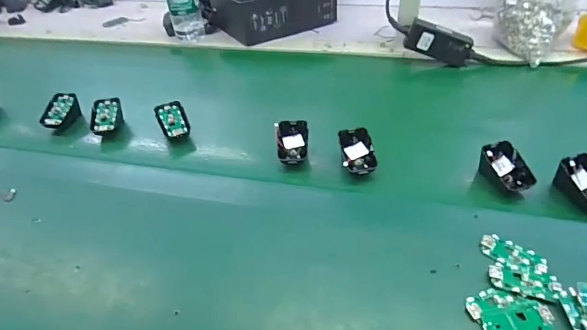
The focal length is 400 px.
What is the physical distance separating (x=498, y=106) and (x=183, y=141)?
0.641m

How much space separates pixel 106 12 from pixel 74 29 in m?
0.108

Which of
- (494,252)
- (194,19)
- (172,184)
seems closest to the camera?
(494,252)

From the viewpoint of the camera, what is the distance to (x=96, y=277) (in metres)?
0.447

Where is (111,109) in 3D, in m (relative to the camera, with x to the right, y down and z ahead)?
(-0.301, -0.090, 0.661)

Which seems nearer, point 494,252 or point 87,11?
point 494,252

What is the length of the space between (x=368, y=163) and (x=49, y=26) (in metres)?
1.008

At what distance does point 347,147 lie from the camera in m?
0.560

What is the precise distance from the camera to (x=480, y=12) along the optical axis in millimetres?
935

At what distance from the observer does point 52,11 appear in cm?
115.3

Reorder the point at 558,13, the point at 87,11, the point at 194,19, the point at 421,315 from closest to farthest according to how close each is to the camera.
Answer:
1. the point at 421,315
2. the point at 558,13
3. the point at 194,19
4. the point at 87,11

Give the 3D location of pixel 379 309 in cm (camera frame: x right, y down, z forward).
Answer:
(8.7, 14.7, 39.8)

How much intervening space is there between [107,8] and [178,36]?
0.377 meters

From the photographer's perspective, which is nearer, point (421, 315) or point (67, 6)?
point (421, 315)

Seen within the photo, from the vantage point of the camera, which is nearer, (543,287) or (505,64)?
(543,287)

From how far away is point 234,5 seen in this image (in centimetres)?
85.6

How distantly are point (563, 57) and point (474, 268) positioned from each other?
0.518 m

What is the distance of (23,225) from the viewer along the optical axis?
0.505 meters

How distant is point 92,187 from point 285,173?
268 millimetres

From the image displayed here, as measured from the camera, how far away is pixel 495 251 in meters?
0.428

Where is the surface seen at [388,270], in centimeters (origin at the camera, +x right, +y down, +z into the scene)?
(10.5, 11.7, 43.5)

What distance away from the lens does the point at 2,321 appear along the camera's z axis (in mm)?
413

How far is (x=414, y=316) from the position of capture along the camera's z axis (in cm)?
38.8
